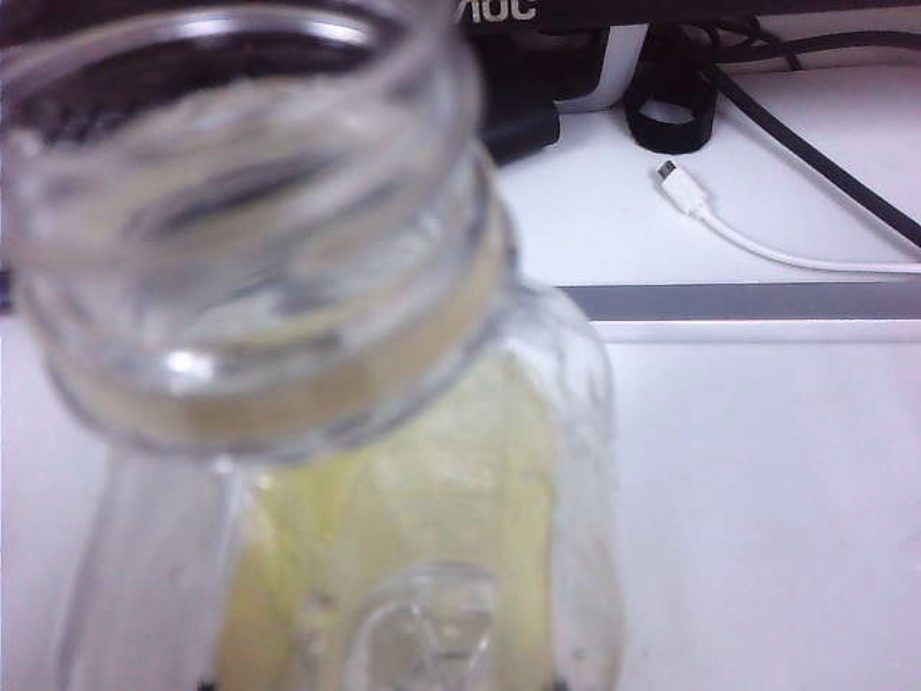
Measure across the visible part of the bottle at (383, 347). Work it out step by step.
Actual span ≈ 18.4 cm
Edge pixels: (47, 362), (596, 339)
Apparent span = √((596 - 47)² + (362 - 339)²) = 549 px
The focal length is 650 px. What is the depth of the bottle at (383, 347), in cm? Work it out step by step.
Depth = focal length · actual span / apparent span = 650 · 18.4 / 549 = 21.8 cm
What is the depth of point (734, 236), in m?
0.23
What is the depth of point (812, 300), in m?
0.21
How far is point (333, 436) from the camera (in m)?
0.20
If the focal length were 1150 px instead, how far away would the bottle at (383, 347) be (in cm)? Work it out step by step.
Depth = focal length · actual span / apparent span = 1150 · 18.4 / 549 = 38.5 cm
